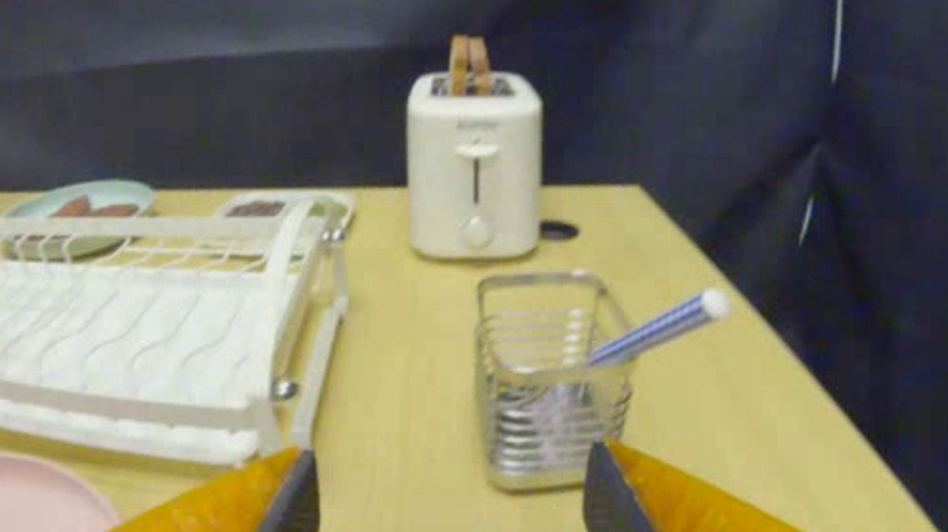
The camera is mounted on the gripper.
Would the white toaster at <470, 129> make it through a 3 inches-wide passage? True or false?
False
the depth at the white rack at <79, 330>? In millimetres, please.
423
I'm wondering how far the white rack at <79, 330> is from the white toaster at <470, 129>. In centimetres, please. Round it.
38
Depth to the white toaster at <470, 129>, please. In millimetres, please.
523
